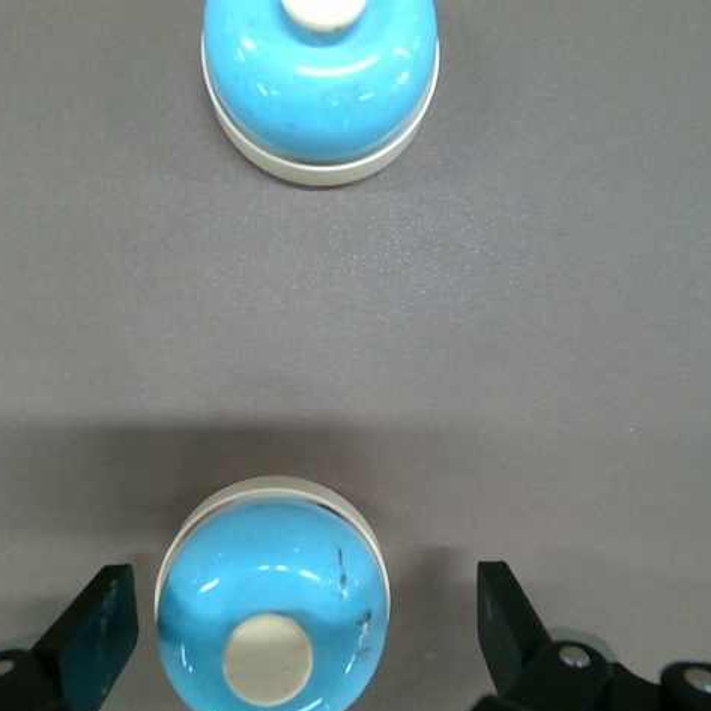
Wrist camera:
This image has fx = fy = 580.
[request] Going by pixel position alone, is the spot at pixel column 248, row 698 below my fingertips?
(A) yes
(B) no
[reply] A
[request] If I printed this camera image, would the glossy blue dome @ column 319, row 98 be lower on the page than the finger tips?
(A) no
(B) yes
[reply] A
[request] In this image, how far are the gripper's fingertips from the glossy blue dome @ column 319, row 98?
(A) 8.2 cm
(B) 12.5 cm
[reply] B
